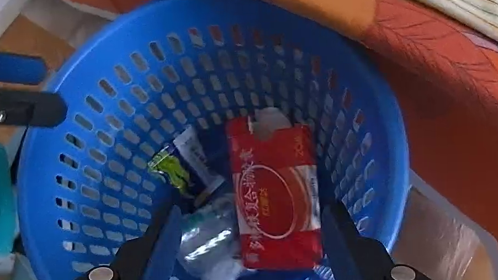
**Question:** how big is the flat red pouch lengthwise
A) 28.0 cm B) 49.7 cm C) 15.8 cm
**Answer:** C)

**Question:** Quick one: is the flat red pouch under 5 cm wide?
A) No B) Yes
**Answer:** A)

